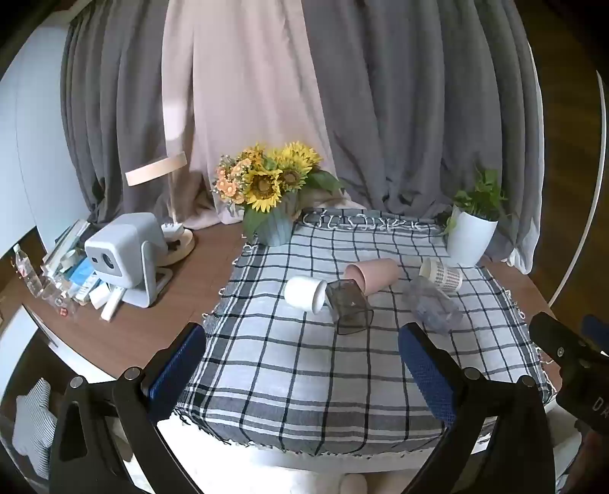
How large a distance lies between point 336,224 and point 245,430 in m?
0.611

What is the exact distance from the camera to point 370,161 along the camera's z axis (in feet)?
1.974

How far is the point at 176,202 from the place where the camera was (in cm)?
71.3

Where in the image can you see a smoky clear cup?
(349, 307)

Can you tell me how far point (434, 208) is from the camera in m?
0.669

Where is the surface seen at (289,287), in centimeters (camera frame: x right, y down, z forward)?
(-2.3, 5.4, 43.0)

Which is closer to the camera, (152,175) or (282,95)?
(152,175)

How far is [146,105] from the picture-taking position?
1.713 feet

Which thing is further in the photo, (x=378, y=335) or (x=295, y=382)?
(x=378, y=335)

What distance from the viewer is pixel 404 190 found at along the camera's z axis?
2.109 feet

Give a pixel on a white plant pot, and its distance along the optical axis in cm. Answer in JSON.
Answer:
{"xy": [470, 238], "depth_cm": 49.4}

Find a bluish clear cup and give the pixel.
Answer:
(432, 304)

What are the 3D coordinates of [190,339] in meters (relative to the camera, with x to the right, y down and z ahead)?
(-0.049, 0.035, 0.090)

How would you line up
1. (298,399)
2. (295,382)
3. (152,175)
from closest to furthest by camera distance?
(298,399) < (295,382) < (152,175)

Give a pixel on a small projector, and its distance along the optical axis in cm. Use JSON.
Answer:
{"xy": [126, 255], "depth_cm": 37.2}

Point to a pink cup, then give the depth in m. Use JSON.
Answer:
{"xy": [373, 274], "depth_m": 0.442}

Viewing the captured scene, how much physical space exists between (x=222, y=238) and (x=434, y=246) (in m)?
0.654

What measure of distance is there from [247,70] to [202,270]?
567 mm

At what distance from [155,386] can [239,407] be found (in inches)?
11.40

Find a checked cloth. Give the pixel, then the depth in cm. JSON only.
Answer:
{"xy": [324, 372], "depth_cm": 33.8}

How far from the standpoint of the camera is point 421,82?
1.384 ft

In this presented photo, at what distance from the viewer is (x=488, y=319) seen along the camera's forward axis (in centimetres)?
38.4

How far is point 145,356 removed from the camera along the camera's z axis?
35.0cm
